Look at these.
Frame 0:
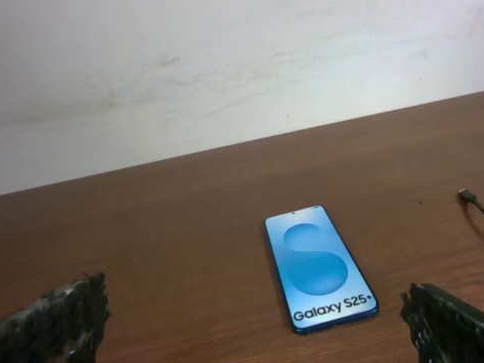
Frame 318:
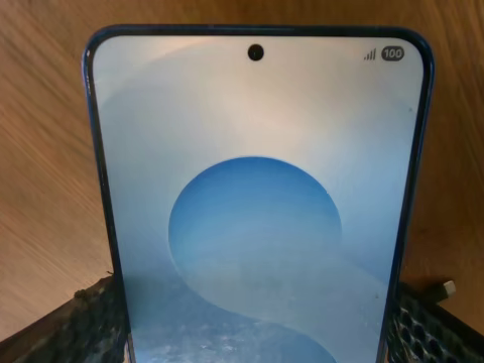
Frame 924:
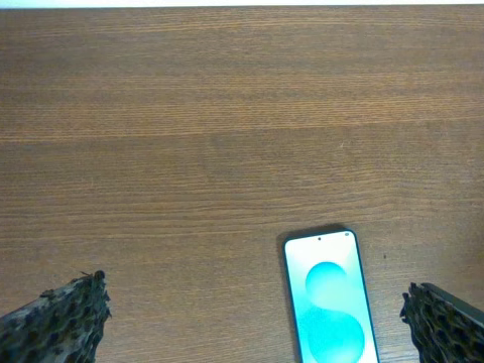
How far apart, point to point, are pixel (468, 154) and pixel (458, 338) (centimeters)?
35.4
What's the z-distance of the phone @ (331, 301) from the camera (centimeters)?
31.5
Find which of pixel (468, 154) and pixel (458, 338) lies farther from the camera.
pixel (468, 154)
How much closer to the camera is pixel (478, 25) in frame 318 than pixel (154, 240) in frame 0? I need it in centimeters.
28.5
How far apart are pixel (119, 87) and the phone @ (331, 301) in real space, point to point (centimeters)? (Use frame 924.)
30.9
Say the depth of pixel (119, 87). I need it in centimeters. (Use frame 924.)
35.5
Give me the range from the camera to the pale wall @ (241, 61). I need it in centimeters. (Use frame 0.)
55.4
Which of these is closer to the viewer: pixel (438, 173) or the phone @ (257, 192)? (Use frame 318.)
phone @ (257, 192)
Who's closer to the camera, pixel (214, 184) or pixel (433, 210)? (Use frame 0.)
pixel (433, 210)
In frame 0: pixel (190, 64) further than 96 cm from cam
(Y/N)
N
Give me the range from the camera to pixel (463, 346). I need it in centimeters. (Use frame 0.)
7.1
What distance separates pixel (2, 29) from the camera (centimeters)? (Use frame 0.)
51.2
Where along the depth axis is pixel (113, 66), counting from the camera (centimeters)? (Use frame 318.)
7.3
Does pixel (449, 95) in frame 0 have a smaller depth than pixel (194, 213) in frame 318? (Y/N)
N
